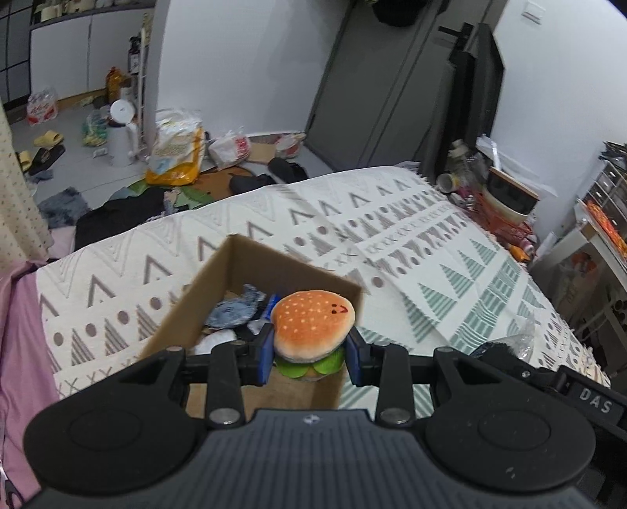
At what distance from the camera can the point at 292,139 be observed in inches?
57.64

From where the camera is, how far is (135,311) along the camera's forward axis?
0.300 meters

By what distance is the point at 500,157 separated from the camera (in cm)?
69.3

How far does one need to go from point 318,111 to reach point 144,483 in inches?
69.31

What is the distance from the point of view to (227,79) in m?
1.089

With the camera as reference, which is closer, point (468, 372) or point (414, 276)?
point (468, 372)

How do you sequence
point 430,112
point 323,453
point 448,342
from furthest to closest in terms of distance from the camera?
1. point 430,112
2. point 448,342
3. point 323,453

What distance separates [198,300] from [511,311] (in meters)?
0.541

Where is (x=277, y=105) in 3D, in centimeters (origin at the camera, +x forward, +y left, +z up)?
(138.5, 17.6, 82.4)

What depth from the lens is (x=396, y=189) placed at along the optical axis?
0.636 m

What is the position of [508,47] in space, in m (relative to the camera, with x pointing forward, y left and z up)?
(0.683, -0.754, 0.813)

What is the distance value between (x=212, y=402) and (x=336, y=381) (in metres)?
0.184

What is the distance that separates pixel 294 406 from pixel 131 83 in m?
1.687

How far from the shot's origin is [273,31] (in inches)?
40.08

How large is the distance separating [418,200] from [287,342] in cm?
59.7

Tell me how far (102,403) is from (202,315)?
9.61 inches

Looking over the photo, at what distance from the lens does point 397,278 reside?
456 millimetres

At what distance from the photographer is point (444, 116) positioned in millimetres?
712

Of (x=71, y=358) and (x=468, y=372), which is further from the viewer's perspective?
(x=71, y=358)

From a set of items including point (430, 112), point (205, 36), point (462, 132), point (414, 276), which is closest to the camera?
point (414, 276)

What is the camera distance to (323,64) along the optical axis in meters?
1.341

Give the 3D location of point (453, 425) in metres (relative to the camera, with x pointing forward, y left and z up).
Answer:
(0.052, -0.032, -0.037)

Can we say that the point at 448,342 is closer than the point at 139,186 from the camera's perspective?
Yes
